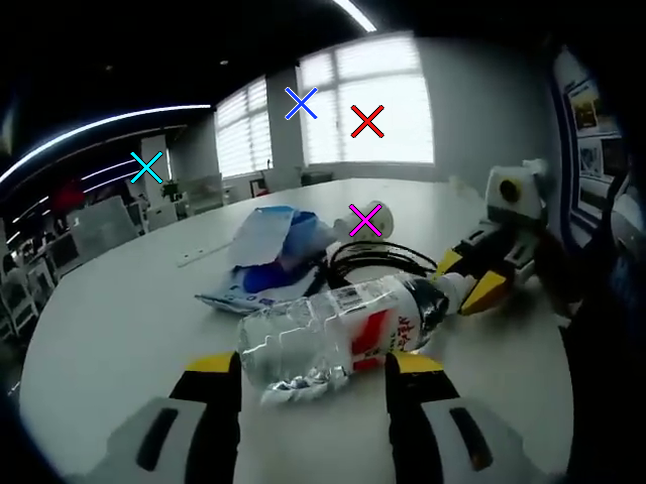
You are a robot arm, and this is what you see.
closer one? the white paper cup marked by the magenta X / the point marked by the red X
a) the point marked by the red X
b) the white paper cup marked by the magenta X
b
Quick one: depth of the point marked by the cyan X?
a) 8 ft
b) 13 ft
b
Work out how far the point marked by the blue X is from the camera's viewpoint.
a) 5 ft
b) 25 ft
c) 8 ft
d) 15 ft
c
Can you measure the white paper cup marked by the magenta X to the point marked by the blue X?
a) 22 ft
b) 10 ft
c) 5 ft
b
